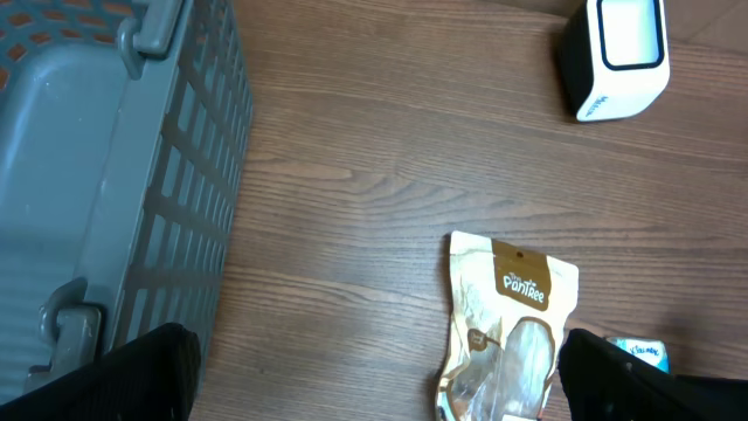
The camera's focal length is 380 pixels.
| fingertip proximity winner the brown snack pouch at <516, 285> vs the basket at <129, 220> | the basket |
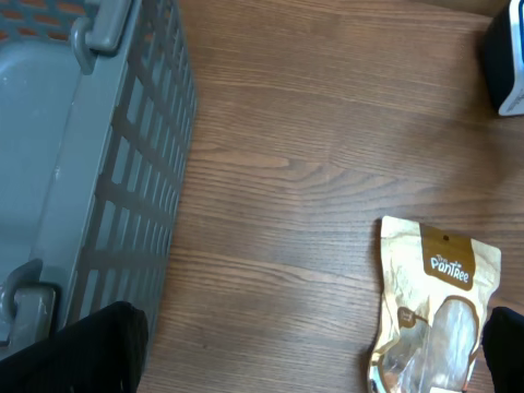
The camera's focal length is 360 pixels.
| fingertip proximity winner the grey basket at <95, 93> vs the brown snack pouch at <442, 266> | the grey basket |
